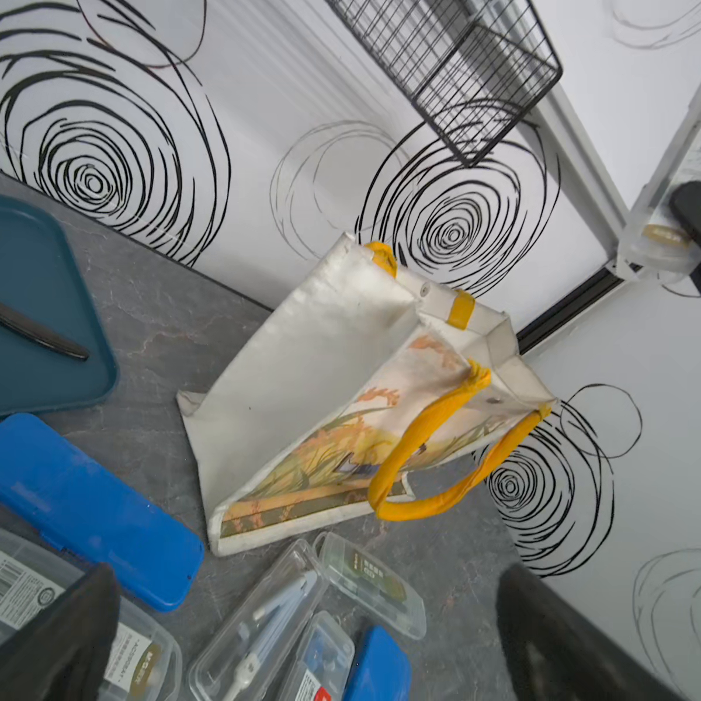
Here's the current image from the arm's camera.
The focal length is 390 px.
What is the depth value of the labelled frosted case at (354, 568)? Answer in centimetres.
approx. 37.2 cm
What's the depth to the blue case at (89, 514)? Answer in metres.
approx. 0.254 m
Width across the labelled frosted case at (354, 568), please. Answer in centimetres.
approx. 4.6 cm
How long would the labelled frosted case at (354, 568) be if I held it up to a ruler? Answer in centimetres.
approx. 13.7 cm
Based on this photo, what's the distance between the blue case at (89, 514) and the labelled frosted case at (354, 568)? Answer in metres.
approx. 0.238 m
